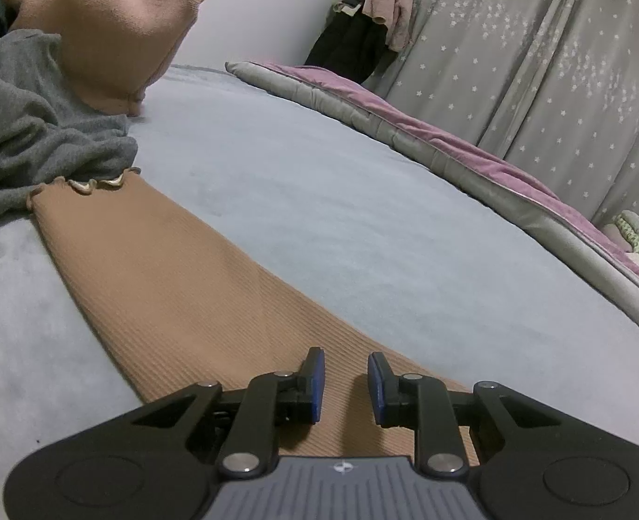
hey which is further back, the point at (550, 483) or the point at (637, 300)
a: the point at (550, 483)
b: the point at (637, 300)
b
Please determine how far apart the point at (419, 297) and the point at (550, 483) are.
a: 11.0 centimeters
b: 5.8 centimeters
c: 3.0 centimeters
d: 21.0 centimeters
d
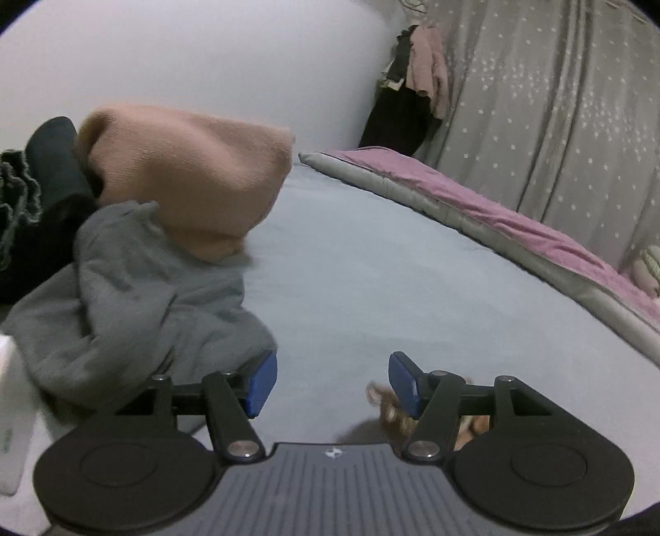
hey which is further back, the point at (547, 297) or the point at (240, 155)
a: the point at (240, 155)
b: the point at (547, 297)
b
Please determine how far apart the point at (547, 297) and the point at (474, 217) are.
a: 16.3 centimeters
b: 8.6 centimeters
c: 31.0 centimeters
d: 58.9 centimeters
c
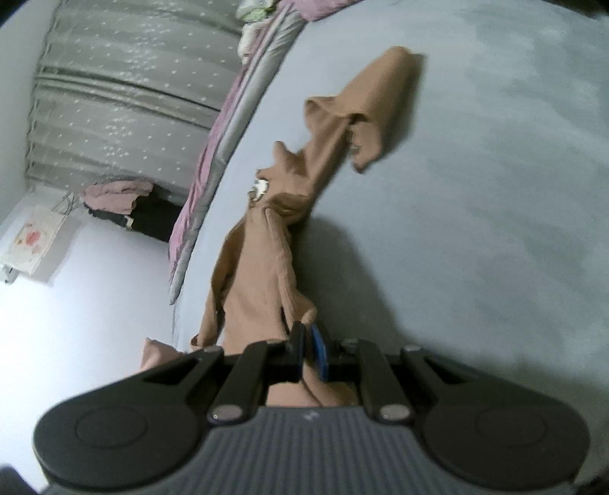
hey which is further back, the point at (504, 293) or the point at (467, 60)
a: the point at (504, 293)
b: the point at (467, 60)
b
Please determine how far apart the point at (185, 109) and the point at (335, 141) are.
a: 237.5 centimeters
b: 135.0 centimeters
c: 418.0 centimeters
a
